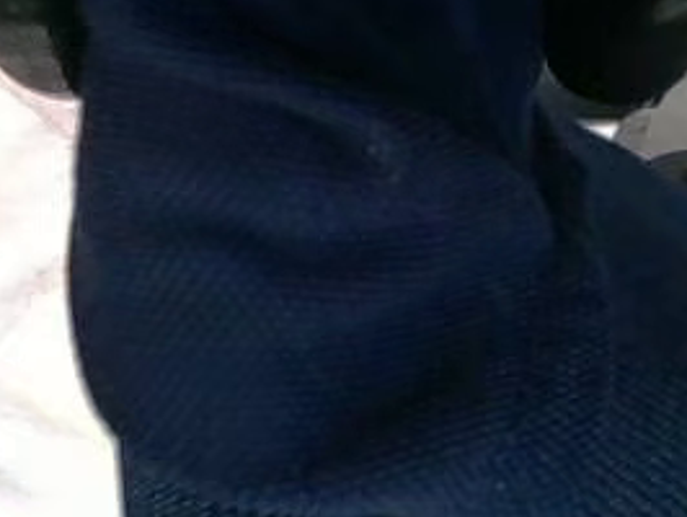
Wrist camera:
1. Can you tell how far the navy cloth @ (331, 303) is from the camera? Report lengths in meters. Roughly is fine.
Its depth is about 0.06 metres.
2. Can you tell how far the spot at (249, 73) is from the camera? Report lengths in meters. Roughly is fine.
Its depth is about 0.07 metres.
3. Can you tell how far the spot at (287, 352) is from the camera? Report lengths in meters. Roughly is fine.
Its depth is about 0.06 metres.
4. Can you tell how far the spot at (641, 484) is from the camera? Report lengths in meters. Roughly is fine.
Its depth is about 0.08 metres.
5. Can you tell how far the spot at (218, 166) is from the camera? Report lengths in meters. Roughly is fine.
Its depth is about 0.07 metres.
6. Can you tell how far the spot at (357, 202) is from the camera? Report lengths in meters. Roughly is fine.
Its depth is about 0.07 metres.
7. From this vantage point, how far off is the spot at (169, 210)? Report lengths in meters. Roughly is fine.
That's 0.07 metres.
